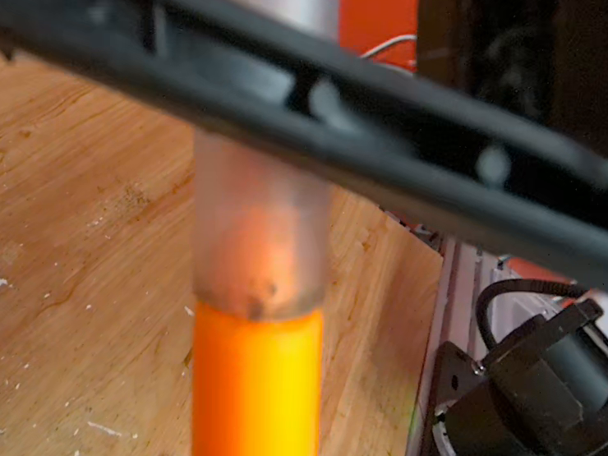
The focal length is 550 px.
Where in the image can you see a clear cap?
(264,217)

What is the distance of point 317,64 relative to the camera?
45mm

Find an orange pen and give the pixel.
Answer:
[253, 388]

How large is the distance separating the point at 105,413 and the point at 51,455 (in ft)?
0.121

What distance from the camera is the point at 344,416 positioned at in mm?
418

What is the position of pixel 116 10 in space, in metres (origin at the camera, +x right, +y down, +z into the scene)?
(-0.015, -0.017, 0.042)

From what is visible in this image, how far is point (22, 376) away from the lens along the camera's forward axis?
0.989 feet

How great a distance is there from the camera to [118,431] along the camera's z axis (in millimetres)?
315

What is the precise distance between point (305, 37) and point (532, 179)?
2.3 cm

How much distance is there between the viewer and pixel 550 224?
0.050 m

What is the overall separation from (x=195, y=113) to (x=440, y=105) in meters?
0.020

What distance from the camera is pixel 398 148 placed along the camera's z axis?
49 mm

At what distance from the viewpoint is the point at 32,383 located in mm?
302

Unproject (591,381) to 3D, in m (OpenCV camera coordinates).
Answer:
(0.165, 0.082, 0.356)

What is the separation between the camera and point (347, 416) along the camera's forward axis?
1.374ft

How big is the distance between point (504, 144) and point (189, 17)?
0.093 feet
